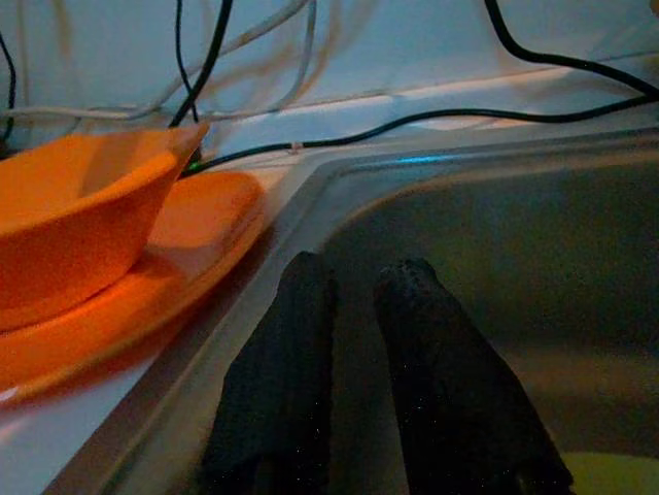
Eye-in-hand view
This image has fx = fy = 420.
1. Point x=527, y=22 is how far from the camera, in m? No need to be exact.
Around 0.29 m.
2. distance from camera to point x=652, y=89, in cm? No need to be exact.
About 28 cm.
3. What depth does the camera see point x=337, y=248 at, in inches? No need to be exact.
9 in, roughly.
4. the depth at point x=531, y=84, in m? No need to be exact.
It's about 0.31 m away.
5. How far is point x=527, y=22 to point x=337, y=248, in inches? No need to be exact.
Around 9 in, point to point.
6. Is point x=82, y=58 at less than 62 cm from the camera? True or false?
True
